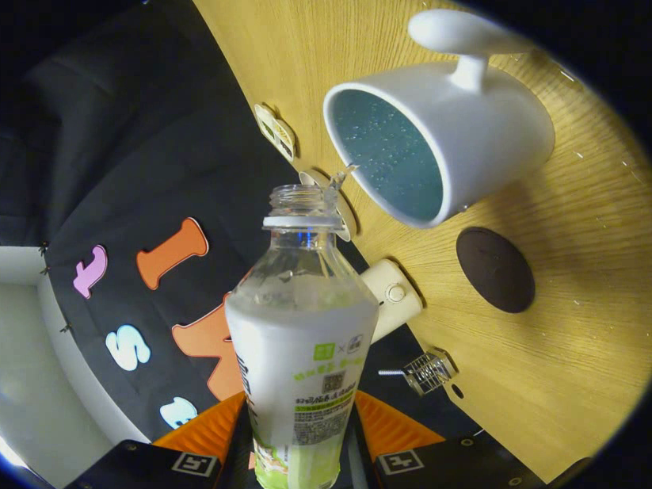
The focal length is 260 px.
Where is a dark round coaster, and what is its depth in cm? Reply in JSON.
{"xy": [494, 265], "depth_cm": 18.5}
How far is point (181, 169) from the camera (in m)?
0.778
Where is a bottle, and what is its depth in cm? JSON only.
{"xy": [301, 303], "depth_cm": 8.3}
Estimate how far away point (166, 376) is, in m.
0.800
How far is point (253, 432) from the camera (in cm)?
11.3
